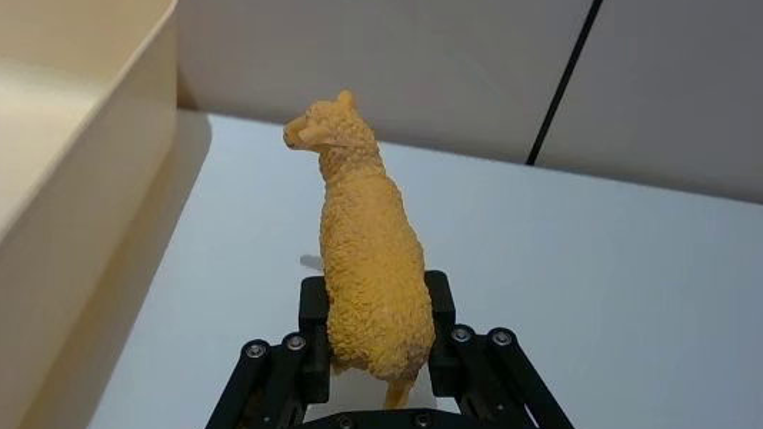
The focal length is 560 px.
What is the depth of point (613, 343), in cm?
24.9
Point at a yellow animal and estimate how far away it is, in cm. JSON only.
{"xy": [380, 313], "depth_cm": 15.2}
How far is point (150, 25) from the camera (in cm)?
26.9
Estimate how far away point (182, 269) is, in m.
0.235
